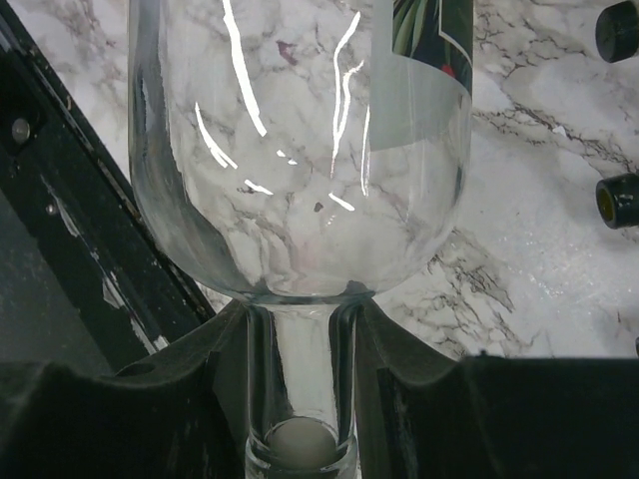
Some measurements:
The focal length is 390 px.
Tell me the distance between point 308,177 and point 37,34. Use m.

0.534 meters

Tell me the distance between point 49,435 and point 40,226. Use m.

0.511 meters

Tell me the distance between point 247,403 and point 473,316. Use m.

0.227 meters

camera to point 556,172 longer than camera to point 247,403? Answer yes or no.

Yes

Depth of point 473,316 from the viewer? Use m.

0.291 meters

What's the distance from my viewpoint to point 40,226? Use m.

0.449 meters

